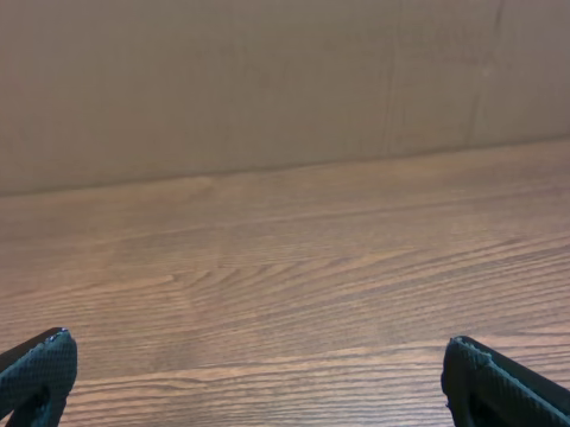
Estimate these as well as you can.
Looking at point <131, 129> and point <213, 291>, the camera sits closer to point <213, 291>.
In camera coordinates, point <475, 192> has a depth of 51.9 cm.
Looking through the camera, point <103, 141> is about 57.2 cm away.
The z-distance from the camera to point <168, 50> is 51.2 cm.
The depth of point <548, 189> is 51.7 cm.
